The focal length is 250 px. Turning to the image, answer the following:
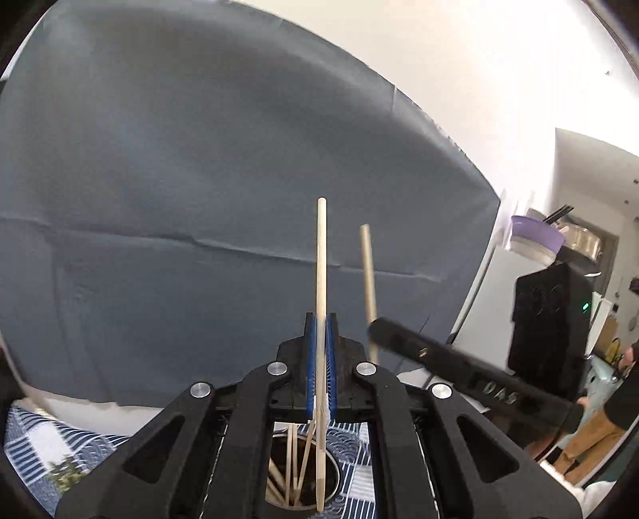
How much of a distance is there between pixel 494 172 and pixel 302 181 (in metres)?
0.609

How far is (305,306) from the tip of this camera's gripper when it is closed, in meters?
0.238

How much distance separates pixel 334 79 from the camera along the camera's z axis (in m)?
0.255

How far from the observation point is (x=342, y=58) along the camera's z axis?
0.805 feet

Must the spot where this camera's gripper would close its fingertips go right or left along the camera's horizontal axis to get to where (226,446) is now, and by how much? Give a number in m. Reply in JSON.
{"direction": "left", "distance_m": 0.022}

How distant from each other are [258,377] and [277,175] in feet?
0.811

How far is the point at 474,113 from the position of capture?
41.4 centimetres

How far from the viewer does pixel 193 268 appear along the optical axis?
262 mm

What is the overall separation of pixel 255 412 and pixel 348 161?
315 millimetres

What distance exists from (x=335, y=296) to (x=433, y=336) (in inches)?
18.28

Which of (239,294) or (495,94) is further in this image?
(495,94)

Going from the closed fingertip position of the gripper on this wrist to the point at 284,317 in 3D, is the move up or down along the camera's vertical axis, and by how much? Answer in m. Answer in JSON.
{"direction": "down", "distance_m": 0.050}

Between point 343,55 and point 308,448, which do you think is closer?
point 308,448

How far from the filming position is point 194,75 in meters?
0.182

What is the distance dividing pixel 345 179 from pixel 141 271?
28.5 centimetres

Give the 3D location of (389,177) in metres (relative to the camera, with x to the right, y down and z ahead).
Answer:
(0.110, -0.128, 0.357)

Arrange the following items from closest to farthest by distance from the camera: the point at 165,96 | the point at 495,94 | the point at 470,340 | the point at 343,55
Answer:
the point at 165,96 → the point at 343,55 → the point at 495,94 → the point at 470,340

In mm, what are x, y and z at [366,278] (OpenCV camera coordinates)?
(78, 29, 390)

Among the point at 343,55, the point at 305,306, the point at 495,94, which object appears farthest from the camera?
the point at 495,94

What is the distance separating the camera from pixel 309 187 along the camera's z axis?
30.0cm

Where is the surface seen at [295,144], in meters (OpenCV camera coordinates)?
(-0.028, -0.138, 0.270)

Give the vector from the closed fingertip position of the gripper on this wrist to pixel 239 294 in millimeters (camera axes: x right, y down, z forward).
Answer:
(-103, 10, 174)

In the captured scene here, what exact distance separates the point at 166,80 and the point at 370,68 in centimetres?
27.1

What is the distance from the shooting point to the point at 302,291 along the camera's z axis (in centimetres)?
35.3

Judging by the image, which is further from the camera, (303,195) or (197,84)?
(303,195)

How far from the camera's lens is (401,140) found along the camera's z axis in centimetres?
34.1

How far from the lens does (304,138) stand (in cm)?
27.2
